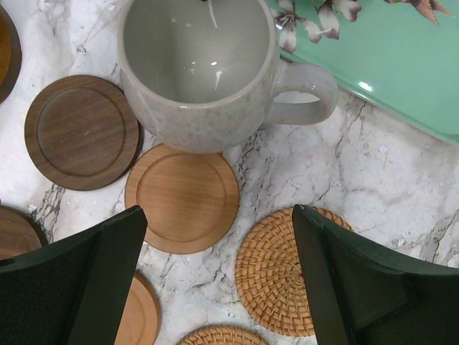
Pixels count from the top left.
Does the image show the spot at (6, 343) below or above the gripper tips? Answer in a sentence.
The spot at (6, 343) appears below the gripper tips in the image.
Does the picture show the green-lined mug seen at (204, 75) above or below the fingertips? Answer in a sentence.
The green-lined mug seen at (204, 75) appears above the fingertips in the picture.
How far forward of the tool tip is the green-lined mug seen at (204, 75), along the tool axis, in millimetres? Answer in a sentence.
The along-axis distance from the fingertips to the green-lined mug seen at (204, 75) works out to 93 mm.
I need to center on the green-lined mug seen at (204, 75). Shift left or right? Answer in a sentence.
Compared with the jaws, the green-lined mug seen at (204, 75) is off to the left.
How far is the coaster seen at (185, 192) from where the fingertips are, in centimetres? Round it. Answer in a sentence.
The coaster seen at (185, 192) is located 8 cm from the end effector's fingertips.
